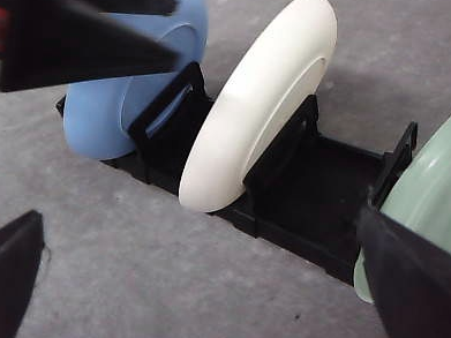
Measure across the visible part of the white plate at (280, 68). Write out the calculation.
Real size ≈ 17.8 cm
Opposite edges: (185, 205), (329, 3)
Apparent size = √((329 − 185)² + (205 − 3)²) = 248 px
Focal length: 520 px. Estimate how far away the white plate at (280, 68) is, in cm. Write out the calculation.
Distance = focal length × real size ÷ apparent size = 520 × 17.8 ÷ 248 = 37.3 cm
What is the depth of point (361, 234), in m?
0.122
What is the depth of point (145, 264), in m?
0.462
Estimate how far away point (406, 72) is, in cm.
55.0
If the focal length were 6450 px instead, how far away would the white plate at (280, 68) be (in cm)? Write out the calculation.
Distance = focal length × real size ÷ apparent size = 6450 × 17.8 ÷ 248 = 462.9 cm
